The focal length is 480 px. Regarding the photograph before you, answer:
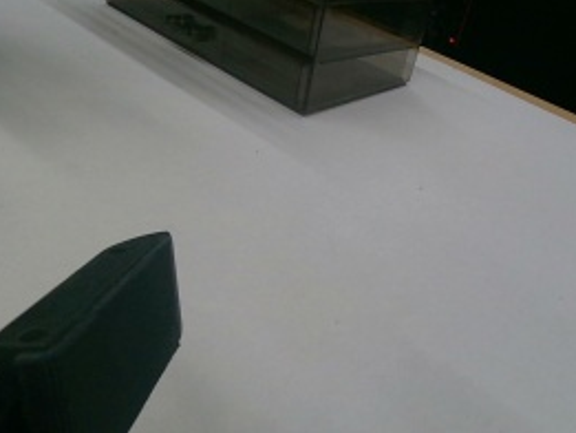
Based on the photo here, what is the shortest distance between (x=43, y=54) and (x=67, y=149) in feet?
0.398

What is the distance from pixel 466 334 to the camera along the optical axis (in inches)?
7.17

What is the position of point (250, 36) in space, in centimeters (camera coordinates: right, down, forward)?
(-2.4, -12.0, 32.5)

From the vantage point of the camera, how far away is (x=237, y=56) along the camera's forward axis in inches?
13.36

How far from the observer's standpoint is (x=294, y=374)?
6.25 inches

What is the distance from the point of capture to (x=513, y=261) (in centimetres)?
22.4

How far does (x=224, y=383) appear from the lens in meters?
0.154

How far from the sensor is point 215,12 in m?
0.341

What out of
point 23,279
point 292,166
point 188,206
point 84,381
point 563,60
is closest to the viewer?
point 84,381

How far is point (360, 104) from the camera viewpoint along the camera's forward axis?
0.348 m

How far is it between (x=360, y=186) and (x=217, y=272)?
0.102 metres

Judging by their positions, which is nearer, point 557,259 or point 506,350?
point 506,350

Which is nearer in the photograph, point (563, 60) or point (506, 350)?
point (506, 350)

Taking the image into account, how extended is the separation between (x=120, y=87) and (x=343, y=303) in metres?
0.207

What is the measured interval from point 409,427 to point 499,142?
0.253 metres

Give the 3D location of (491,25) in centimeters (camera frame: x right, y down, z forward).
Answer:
(80.4, -75.8, 181.6)

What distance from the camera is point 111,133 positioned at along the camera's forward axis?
10.41 inches

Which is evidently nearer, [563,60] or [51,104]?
[51,104]

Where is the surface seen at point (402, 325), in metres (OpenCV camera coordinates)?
(0.045, 0.042, 0.182)

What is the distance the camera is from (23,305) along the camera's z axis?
0.168 metres

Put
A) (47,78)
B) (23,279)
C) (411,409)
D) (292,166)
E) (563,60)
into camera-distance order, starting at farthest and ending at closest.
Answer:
(563,60) > (47,78) > (292,166) > (23,279) > (411,409)

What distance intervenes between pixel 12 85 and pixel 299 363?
0.779 feet

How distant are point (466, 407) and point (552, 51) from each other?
1.841 m
